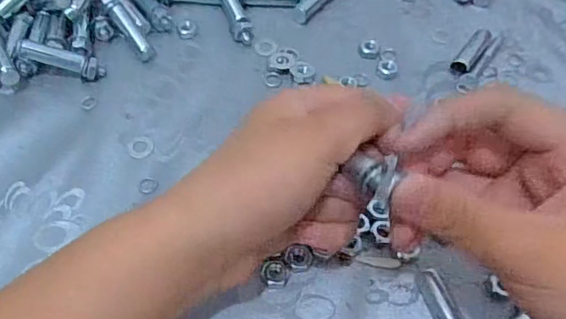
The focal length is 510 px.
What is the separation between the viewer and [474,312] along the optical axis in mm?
267

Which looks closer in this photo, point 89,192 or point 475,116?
point 475,116

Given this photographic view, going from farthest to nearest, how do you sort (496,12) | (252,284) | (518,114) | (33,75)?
(496,12) > (33,75) > (252,284) > (518,114)

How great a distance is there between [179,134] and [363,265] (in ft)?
0.439

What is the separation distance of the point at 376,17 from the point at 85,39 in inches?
8.13

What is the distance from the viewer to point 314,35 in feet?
1.230

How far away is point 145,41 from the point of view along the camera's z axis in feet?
1.126

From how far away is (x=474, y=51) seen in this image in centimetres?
37.5

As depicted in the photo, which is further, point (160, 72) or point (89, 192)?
point (160, 72)

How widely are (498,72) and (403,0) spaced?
0.292ft

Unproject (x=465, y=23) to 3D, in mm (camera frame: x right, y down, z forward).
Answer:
(125, -94, 400)

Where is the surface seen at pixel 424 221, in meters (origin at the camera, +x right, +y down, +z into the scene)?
(0.051, 0.023, 0.196)

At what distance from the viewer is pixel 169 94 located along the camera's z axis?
32.9 centimetres

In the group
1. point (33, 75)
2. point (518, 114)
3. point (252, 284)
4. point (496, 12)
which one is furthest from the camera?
point (496, 12)

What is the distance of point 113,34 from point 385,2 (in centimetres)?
20.0

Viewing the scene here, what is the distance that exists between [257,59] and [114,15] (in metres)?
0.101

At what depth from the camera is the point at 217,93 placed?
33.6 cm

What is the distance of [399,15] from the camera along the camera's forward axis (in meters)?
0.399

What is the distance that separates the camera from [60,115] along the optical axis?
1.009 ft

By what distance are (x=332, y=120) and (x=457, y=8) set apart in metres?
0.247

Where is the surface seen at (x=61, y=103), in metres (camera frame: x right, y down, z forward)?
(-0.142, -0.037, 0.313)

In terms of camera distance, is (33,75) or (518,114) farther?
(33,75)

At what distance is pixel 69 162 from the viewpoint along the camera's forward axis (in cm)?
28.7
